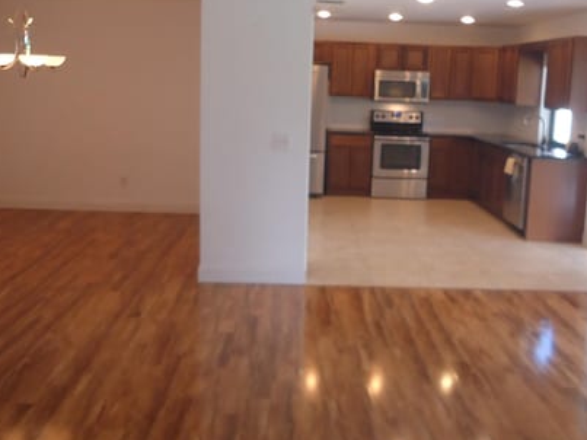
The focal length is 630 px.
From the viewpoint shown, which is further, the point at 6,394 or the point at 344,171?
the point at 344,171

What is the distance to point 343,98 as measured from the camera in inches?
353

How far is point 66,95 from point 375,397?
219 inches

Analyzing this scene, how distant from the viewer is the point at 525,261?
586cm

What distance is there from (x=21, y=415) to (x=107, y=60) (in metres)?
5.08

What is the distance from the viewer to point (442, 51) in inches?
330

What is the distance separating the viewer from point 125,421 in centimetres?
305

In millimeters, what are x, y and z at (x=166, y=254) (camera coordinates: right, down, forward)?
(-1160, 308, 5881)

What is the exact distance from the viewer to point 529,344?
4.01 metres

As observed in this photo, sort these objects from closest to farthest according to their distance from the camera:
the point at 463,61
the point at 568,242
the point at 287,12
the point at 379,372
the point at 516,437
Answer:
the point at 516,437
the point at 379,372
the point at 287,12
the point at 568,242
the point at 463,61

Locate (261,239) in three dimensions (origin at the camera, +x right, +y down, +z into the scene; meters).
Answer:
(-0.25, 0.15, 5.05)

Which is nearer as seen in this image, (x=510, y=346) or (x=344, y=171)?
(x=510, y=346)

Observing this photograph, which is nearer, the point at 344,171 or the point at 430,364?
the point at 430,364

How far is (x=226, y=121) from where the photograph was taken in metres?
4.83

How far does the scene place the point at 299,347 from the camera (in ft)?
12.9

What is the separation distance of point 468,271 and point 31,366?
11.6 ft

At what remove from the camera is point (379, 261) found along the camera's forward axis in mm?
5740

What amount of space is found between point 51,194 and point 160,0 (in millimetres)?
2623

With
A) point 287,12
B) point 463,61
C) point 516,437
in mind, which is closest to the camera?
point 516,437

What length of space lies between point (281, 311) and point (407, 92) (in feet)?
16.0

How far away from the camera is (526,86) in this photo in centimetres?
778

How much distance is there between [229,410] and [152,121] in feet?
16.0

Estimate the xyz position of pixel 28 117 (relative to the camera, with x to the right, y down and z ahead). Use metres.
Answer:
(-3.08, -1.20, 7.39)
